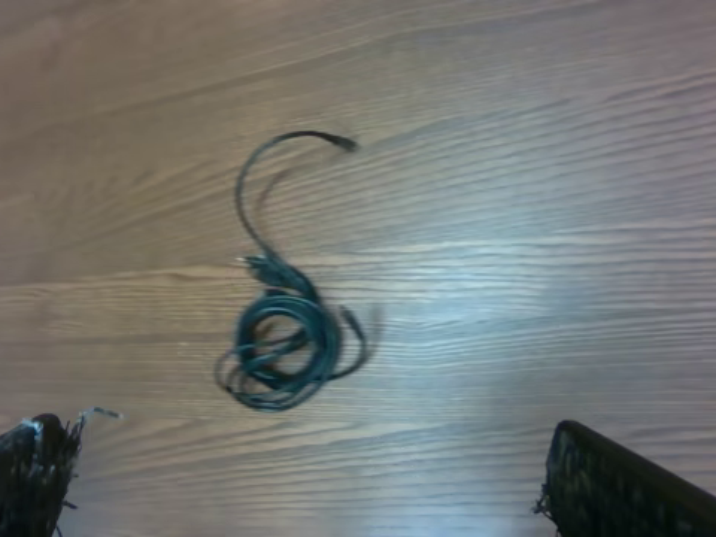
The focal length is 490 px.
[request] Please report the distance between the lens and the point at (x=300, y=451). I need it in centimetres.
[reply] It's 46.8 cm away.
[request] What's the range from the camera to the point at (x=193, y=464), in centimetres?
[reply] I'd say 49.3 cm.
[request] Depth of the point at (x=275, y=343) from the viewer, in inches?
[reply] 19.0 in from the camera.
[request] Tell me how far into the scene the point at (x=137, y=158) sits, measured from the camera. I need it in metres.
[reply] It's roughly 0.560 m from the lens.
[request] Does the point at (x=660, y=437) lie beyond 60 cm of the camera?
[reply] No.
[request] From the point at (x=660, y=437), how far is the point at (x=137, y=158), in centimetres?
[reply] It's about 59.0 cm.
